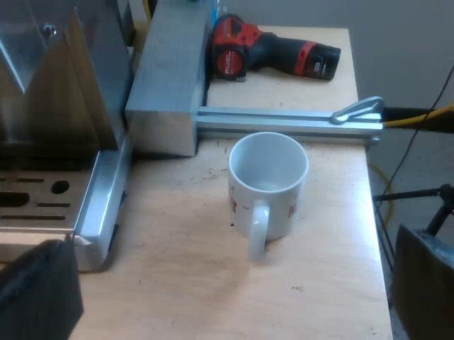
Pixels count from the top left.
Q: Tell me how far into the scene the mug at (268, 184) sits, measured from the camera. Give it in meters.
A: 0.515 meters
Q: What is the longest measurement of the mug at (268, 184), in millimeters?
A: 120 millimeters
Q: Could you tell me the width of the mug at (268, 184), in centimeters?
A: 7.4 centimeters
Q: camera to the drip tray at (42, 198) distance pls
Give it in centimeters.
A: 45.5 centimeters
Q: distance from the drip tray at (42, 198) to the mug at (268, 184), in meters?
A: 0.248 meters
